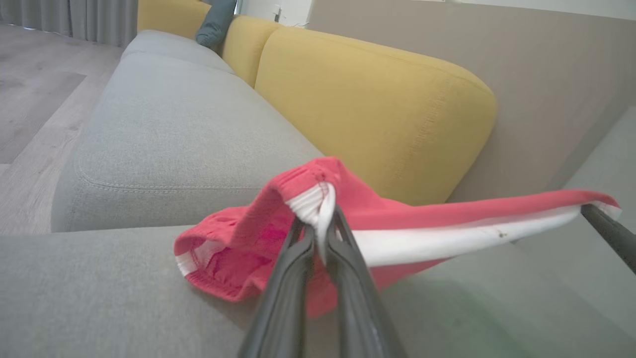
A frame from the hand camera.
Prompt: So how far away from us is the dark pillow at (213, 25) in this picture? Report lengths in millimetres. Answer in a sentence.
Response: The dark pillow at (213, 25) sits 1834mm from the camera.

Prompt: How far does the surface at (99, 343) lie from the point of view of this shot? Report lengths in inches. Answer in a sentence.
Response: The range from the camera to the surface at (99, 343) is 5.9in.

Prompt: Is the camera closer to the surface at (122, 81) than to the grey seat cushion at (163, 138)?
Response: no

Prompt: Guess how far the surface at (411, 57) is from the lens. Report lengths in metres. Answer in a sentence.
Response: The distance between the lens and the surface at (411, 57) is 0.598m.

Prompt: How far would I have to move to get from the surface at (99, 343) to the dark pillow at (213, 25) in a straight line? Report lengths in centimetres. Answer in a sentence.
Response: Measured in 3D, the distance from the surface at (99, 343) to the dark pillow at (213, 25) is 227.5cm.

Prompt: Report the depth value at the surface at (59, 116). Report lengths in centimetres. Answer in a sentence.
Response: From the viewpoint of this photo, the surface at (59, 116) is 102.9cm away.

